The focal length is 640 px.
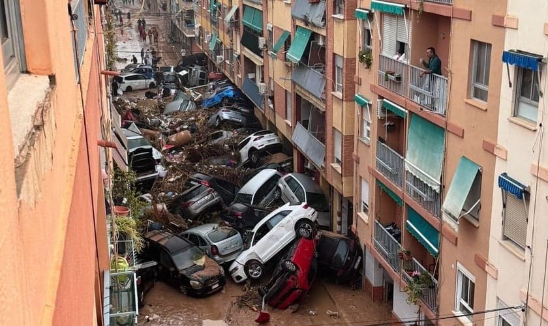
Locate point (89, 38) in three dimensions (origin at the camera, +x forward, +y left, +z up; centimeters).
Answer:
(1131, 329, 222)

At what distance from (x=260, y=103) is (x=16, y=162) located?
32.3 metres

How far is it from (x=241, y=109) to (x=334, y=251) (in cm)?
1994

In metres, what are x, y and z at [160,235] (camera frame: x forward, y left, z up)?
(23.22, 4.13, -2.63)

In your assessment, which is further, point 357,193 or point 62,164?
point 357,193

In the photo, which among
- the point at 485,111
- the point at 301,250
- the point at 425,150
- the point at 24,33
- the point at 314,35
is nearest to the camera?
the point at 24,33

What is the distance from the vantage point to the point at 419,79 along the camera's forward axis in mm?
16156

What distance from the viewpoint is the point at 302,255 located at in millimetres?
20656

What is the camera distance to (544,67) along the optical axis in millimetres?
11062

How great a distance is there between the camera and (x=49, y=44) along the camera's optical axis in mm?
4031

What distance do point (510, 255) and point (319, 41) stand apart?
13970mm

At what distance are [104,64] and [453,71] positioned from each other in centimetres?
1257

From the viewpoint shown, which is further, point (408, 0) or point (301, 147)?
point (301, 147)

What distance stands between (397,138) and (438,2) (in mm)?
5536

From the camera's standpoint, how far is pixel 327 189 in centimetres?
2608

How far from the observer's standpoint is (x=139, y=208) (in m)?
21.8

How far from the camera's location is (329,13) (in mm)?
22312

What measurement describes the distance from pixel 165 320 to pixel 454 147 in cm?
1095

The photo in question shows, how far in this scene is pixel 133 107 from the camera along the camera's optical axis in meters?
43.7

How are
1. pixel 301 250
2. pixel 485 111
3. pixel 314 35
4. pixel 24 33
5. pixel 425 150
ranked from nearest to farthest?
1. pixel 24 33
2. pixel 485 111
3. pixel 425 150
4. pixel 301 250
5. pixel 314 35

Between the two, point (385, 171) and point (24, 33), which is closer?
point (24, 33)

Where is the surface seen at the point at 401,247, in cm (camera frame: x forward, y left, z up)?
(1805, -361, -239)

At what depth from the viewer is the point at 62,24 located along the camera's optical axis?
5.43m
